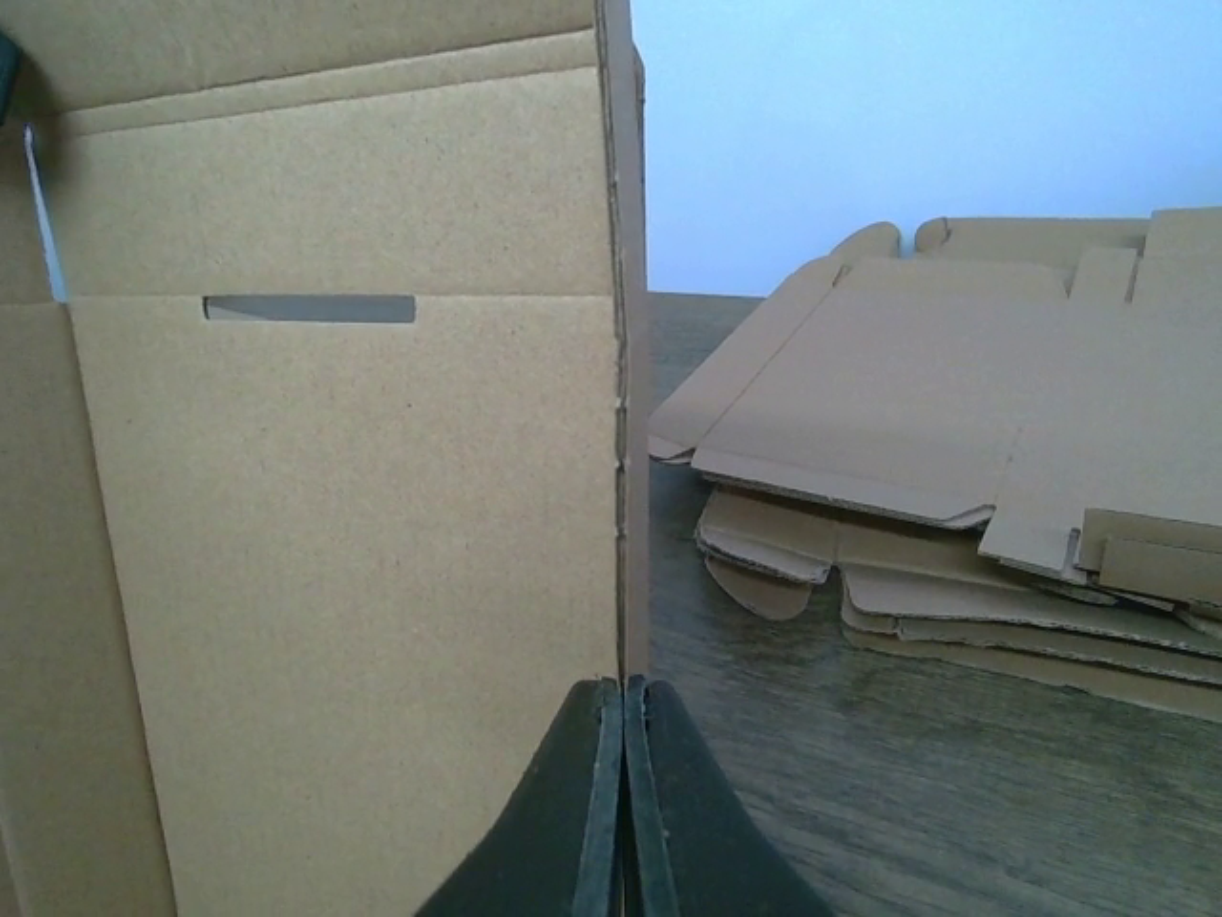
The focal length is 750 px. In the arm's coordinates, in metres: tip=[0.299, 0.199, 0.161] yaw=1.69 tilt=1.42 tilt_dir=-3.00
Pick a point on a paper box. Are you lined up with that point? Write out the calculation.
Paper box: at (379, 524)
Spot straight below the gripper: (619, 727)
Gap right in the picture ≈ -0.037 m
Gap up in the picture ≈ 0.033 m
Picture right, in the arm's axes = (cos(yaw), sin(yaw)) = (cos(1.69), sin(1.69)) = (-0.119, 0.993)
Picture up, in the arm's axes = (-sin(yaw), cos(yaw)) = (-0.993, -0.119)
Move = gap right × picture right + gap up × picture up = -0.037 × (-0.119, 0.993) + 0.033 × (-0.993, -0.119) = (-0.028, -0.041) m
New position = tip + move = (0.299, 0.199) + (-0.028, -0.041) = (0.271, 0.158) m
Distance to move = √((-0.028)² + (-0.041)²) = 0.050 m
Lined up (within 0.02 m)? 0.050 ≥ 0.02, so no
